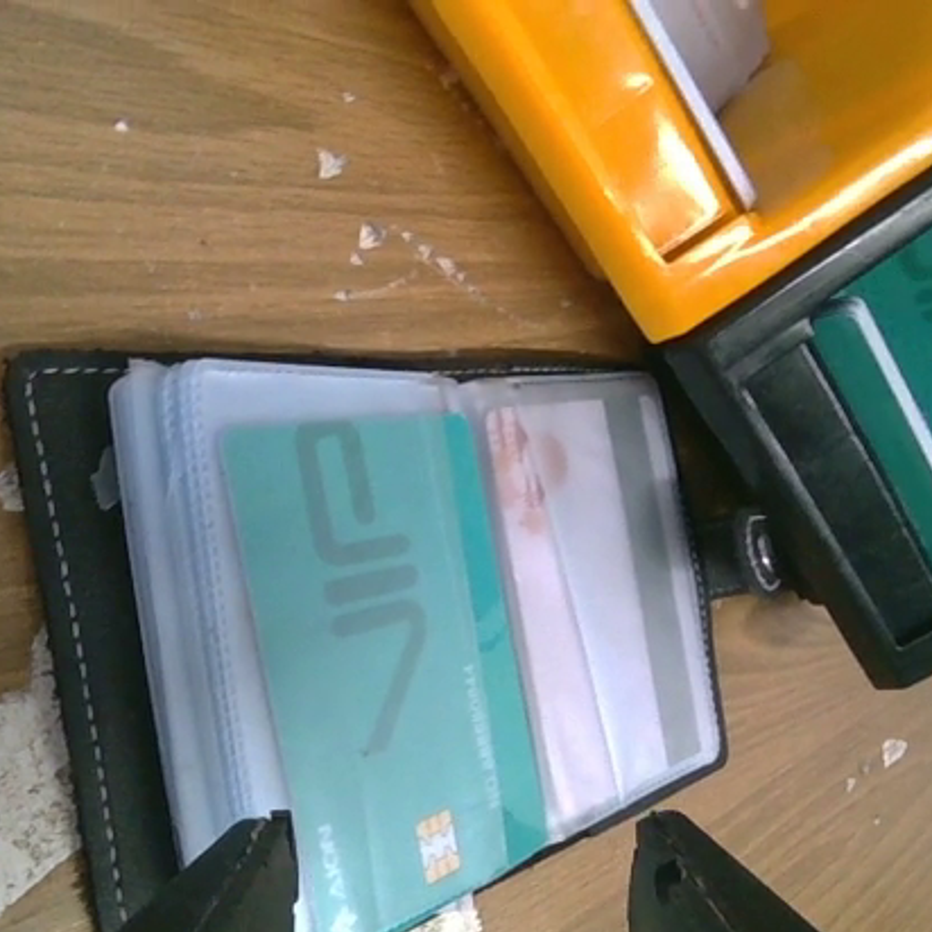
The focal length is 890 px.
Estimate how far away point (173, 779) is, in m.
0.129
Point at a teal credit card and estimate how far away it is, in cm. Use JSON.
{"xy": [376, 593], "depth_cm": 15.0}
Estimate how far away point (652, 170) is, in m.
0.172
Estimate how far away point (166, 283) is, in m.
0.146
